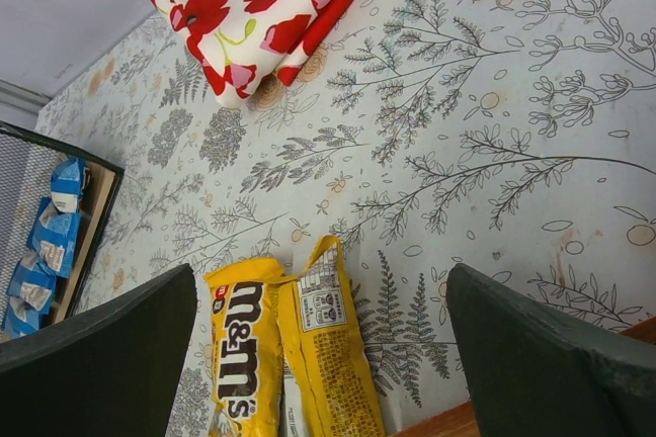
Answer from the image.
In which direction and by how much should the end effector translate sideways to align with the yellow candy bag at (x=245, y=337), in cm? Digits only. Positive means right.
-4.4
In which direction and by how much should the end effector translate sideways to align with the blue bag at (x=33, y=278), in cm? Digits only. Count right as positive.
-30.3
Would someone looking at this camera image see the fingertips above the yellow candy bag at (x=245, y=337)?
yes
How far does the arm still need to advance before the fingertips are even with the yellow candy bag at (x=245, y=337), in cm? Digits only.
2.8
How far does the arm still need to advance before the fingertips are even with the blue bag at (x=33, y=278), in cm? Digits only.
16.3
